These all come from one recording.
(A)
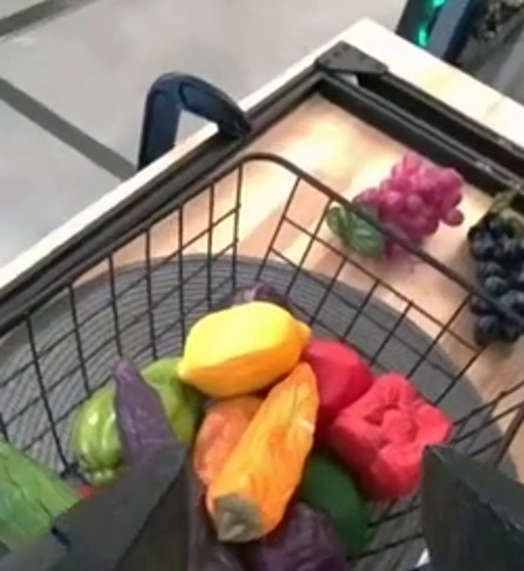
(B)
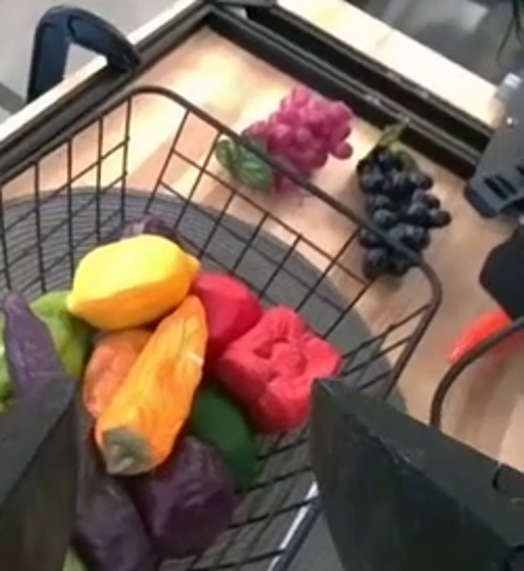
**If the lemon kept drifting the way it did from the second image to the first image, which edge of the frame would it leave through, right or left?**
Right

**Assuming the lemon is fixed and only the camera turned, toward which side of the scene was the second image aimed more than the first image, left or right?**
Right

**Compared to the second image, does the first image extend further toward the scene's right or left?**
Left

